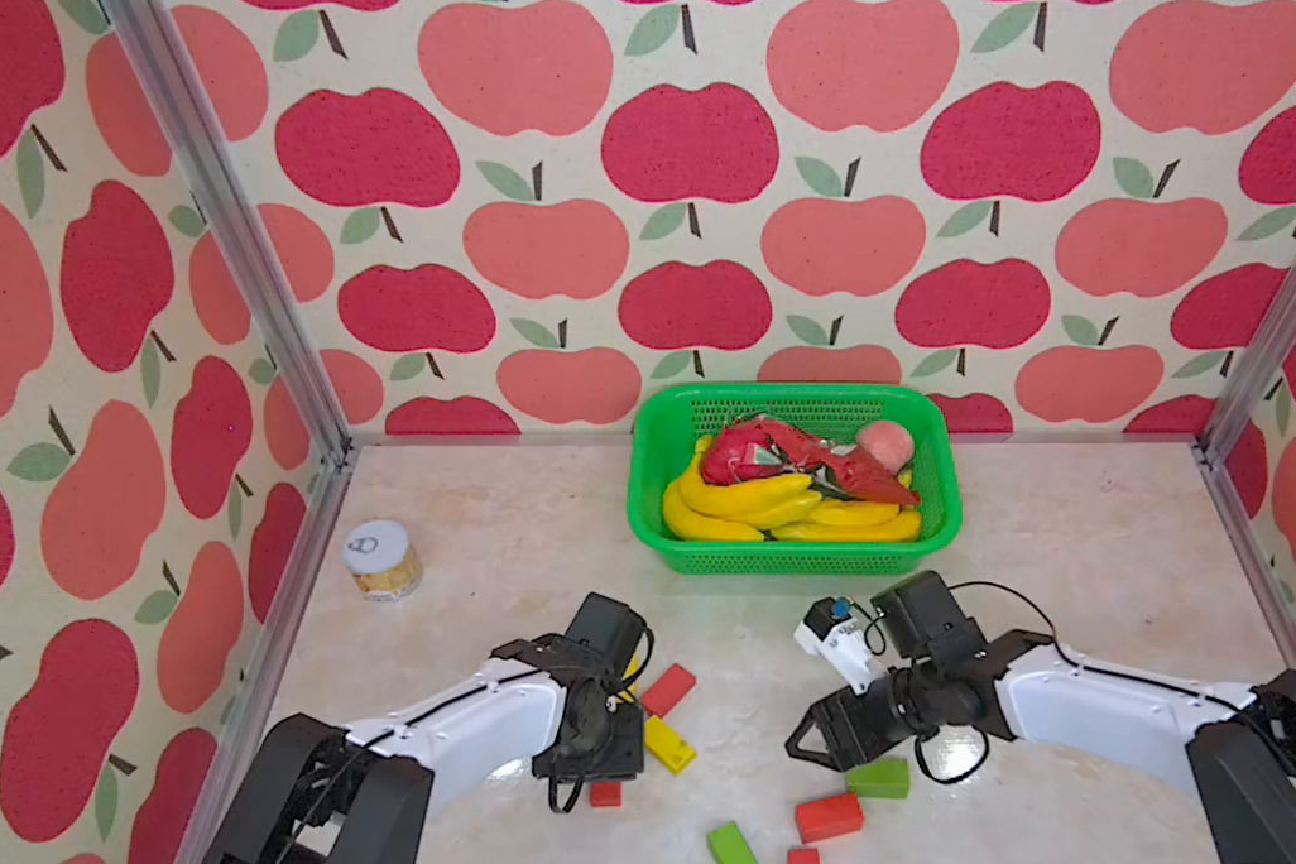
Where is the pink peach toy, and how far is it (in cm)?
(893, 442), 113.5 cm
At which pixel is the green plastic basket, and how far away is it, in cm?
(667, 420), 115.3 cm
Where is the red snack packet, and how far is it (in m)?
(743, 451), 1.104 m
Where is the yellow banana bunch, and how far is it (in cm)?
(793, 509), 104.9 cm
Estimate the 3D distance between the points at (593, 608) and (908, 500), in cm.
47.1
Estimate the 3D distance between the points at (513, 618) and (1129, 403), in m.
0.847
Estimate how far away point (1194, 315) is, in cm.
112.5
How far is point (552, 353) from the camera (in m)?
1.172
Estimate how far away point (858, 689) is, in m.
0.835
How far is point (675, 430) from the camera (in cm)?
115.3
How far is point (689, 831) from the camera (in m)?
0.895
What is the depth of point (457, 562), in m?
1.113
